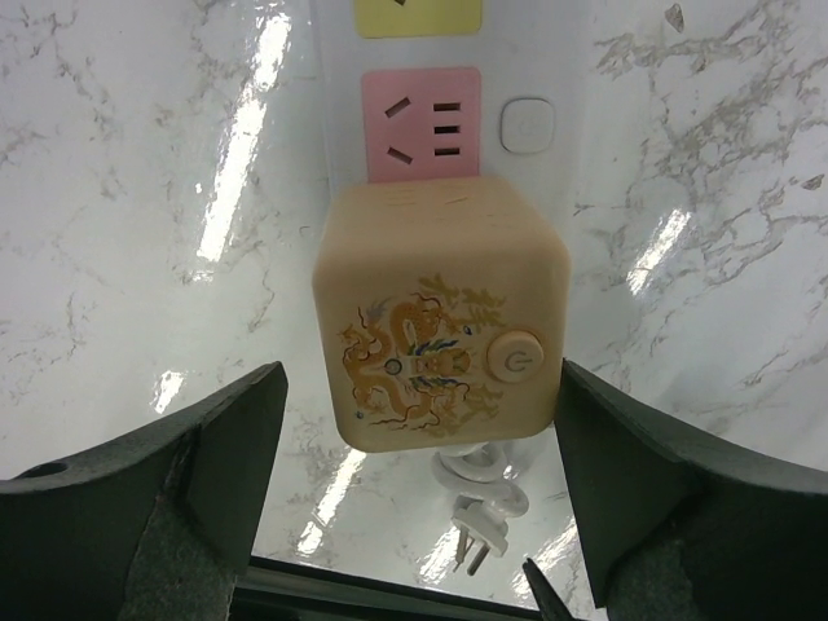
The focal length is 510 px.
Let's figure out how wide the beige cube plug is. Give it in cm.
5.4cm
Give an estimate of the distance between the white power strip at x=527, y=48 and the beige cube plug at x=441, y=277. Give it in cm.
10.6cm
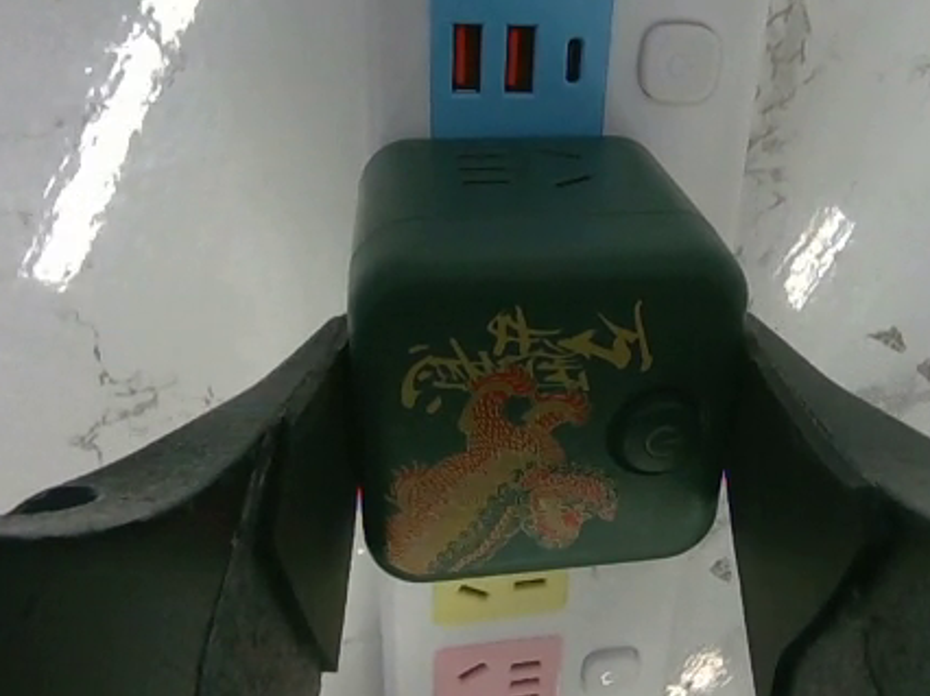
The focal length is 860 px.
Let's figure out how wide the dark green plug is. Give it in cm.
5.4cm
